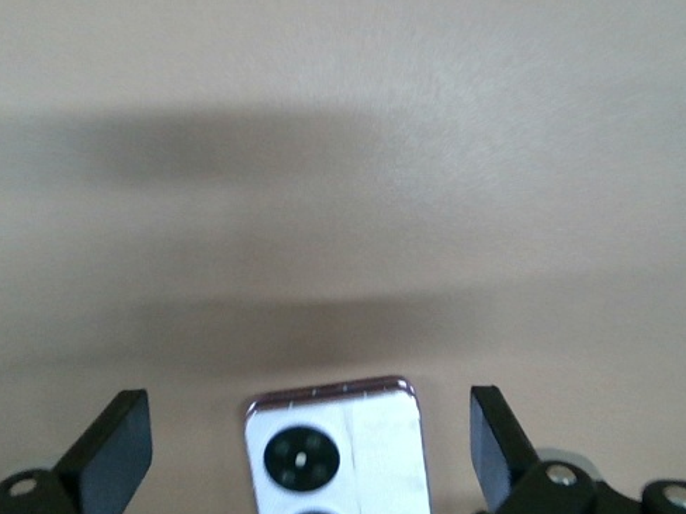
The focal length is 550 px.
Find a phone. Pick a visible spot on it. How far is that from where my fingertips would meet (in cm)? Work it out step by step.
Where the fingertips would meet: at (310, 396), depth ≈ 16.4 cm
Phone: at (335, 450), depth ≈ 23.3 cm
Forward = object depth - fingertip depth = 23.3 - 16.4 = 6.9 cm
Right of the fingertips ≈ 0.6 cm
Down from the fingertips ≈ 4.8 cm
Total distance = √(forward² + right² + down²) = √(6.9² + 0.6² + 4.8²) = 8.4 cm
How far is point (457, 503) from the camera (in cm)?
24.1
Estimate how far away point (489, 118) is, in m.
0.222
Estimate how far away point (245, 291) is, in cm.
22.7
